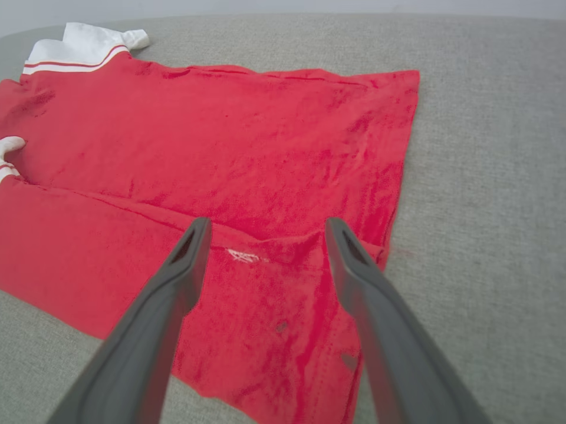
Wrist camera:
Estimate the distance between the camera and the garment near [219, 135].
222 millimetres
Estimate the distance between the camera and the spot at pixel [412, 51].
249 millimetres
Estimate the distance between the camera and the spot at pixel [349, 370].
141 millimetres
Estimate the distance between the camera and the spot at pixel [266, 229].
178 millimetres
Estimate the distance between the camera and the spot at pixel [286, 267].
165 millimetres
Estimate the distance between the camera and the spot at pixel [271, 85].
242 millimetres
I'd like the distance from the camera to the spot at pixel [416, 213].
174 millimetres
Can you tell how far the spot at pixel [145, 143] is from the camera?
231 millimetres
